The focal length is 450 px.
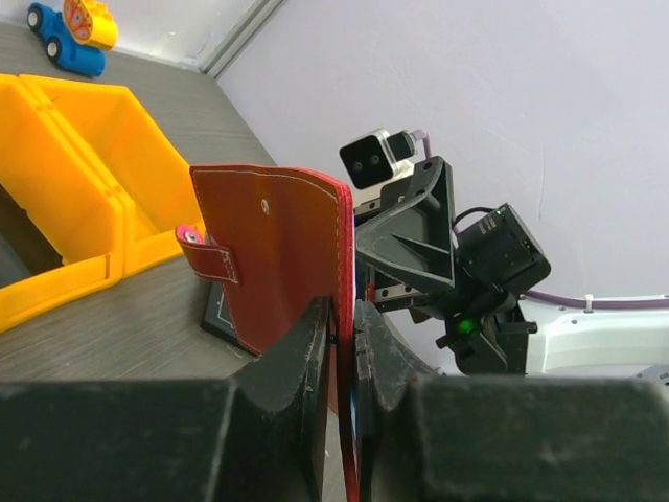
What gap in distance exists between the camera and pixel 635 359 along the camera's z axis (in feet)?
1.300

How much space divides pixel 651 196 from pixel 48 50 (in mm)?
844

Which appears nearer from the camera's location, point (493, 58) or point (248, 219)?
point (248, 219)

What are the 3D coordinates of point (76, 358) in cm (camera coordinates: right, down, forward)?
(-20.0, 8.3, 35.4)

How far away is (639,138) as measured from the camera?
2.169 ft

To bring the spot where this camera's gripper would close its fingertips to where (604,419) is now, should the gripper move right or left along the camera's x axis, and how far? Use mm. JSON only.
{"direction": "right", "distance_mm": 18}

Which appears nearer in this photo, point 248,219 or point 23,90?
point 248,219

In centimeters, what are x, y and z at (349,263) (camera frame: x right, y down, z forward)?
(0.4, 0.3, 12.4)

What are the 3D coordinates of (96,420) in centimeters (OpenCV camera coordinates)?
(-1.7, 1.2, 3.2)

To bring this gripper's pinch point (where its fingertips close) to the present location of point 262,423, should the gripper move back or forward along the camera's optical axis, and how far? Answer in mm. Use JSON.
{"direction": "back", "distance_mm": 106}

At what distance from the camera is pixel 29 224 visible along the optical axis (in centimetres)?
38.7

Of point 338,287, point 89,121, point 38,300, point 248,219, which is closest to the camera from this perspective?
point 338,287

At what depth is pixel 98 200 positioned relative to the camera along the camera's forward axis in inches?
14.50

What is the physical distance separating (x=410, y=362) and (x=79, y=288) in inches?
13.27

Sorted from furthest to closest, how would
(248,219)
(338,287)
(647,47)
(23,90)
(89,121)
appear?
(647,47)
(89,121)
(23,90)
(248,219)
(338,287)

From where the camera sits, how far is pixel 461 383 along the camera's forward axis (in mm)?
34

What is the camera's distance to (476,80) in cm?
72.2

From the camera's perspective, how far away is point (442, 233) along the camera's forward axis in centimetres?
30.4

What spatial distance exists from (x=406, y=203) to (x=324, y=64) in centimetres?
59.9

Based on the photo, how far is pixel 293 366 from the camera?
87 mm

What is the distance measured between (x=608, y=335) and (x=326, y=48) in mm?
647

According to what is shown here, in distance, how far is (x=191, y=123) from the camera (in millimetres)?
698

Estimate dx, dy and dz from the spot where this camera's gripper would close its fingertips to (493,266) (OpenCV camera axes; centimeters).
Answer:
(13.2, -0.6, 22.4)

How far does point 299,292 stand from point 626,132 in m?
0.705

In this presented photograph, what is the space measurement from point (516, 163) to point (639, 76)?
206 mm

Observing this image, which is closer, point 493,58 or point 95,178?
point 95,178

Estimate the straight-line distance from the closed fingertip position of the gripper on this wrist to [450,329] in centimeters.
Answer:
28.4
